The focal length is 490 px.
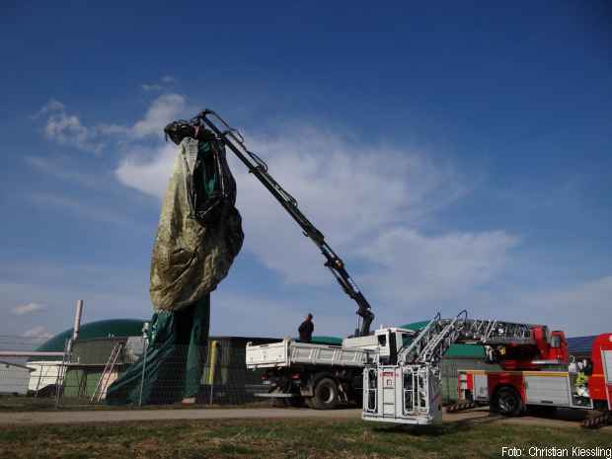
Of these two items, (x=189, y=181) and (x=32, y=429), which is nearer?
(x=32, y=429)

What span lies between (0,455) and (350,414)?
1150 cm

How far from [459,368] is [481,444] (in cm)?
1581

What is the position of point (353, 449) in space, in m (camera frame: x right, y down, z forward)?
(0.98, 4.49, 9.91)

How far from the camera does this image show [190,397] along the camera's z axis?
19.9 m

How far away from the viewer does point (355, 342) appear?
21828 millimetres

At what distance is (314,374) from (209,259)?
6734 mm

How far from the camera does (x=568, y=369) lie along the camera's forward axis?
1717cm

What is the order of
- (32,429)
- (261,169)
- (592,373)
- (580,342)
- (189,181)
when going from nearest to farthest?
1. (32,429)
2. (592,373)
3. (189,181)
4. (261,169)
5. (580,342)

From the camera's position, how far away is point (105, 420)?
12.8 meters

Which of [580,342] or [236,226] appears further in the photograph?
[580,342]

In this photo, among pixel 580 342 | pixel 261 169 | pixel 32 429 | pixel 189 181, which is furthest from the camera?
pixel 580 342

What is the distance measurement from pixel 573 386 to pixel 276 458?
12325 millimetres

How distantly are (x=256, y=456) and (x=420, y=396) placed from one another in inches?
190

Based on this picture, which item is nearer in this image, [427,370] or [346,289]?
[427,370]

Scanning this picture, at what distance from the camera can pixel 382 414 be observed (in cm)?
1220

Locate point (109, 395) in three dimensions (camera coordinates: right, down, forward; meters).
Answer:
(-7.54, 6.35, 18.59)

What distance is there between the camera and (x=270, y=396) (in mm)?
18766

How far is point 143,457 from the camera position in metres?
8.28

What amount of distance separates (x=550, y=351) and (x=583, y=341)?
2562 centimetres

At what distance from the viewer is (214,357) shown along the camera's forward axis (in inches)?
875

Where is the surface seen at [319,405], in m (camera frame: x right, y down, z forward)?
(0.51, 6.73, 18.59)

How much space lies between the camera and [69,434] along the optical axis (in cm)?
1016
